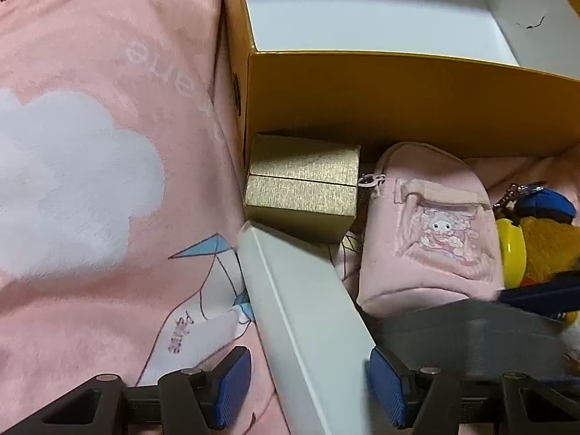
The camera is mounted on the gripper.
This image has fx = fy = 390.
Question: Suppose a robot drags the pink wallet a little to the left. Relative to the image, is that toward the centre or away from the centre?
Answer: toward the centre

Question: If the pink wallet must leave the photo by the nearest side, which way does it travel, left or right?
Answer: right

